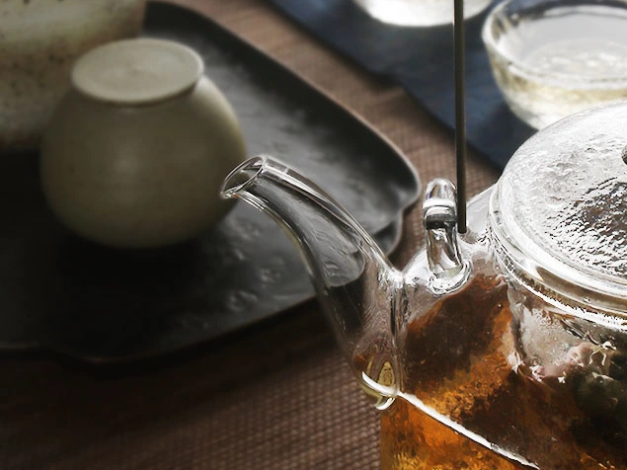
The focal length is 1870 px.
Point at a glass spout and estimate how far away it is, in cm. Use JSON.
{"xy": [336, 267], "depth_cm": 54.6}
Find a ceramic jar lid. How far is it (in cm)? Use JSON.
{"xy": [137, 71], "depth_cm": 67.3}
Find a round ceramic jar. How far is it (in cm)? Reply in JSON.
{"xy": [138, 147], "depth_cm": 65.8}
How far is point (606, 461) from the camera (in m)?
0.499
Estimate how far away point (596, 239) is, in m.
0.495
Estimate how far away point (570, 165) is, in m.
0.514
